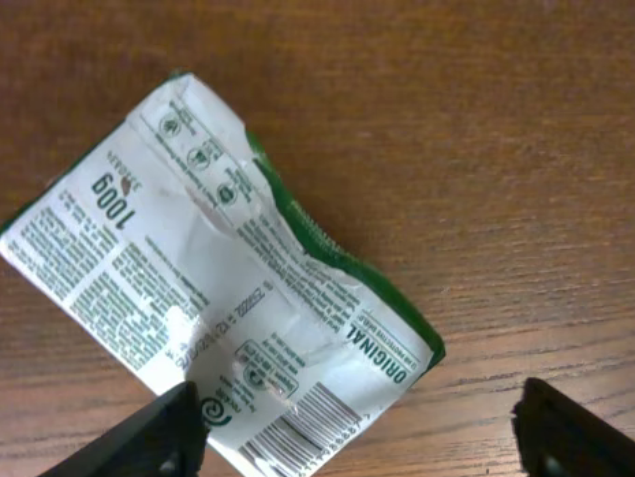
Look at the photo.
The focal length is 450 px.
* **the green-white packet near (167, 241) approach depth from the gripper tips:** 11 millimetres
* **lateral and vertical end effector move to the green-white packet near (167, 241):** 39 millimetres left; 34 millimetres up
